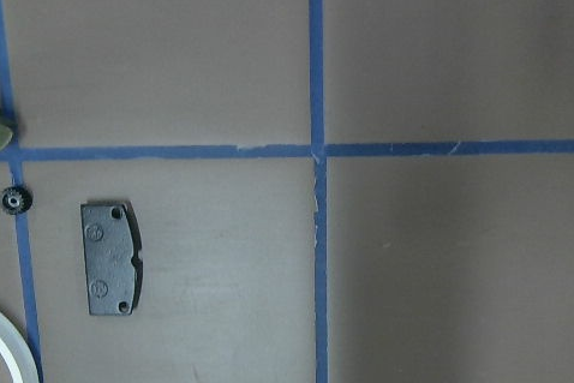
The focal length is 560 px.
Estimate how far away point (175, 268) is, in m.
0.447
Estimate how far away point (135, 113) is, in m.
0.427
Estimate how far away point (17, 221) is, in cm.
44.4
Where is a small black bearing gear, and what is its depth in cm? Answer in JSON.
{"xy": [16, 198], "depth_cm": 43.4}
